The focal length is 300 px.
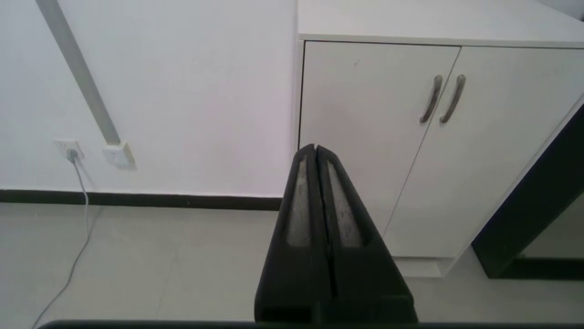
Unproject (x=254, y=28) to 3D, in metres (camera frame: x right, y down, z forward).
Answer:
(-0.084, -0.317, 0.691)

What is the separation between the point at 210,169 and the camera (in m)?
0.989

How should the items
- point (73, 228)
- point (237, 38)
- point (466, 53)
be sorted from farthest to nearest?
point (73, 228)
point (237, 38)
point (466, 53)

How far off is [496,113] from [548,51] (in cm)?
11.3

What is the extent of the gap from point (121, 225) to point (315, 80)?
927 mm

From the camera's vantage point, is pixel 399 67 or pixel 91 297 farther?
pixel 91 297

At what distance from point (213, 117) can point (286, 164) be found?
0.874 feet

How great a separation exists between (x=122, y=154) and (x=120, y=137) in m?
0.054

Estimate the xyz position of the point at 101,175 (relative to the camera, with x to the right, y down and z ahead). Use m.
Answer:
(-0.639, 0.028, 1.012)

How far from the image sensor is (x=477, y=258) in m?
1.005

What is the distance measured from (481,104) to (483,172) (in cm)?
17.8

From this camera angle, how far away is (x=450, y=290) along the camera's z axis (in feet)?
3.074

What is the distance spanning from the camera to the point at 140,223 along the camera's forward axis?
1.062m

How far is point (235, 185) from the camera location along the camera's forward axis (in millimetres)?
1039

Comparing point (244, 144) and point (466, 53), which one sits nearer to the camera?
point (466, 53)

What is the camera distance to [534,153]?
1.938 feet

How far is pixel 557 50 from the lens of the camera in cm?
45.6

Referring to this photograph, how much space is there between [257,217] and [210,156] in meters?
0.290

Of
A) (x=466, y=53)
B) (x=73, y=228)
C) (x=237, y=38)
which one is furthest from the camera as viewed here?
(x=73, y=228)

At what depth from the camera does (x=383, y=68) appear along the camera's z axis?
46.7 cm

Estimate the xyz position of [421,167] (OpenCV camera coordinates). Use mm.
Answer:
(269, 2, 618)

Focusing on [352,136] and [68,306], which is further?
[68,306]

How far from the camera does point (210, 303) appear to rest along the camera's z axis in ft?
2.888
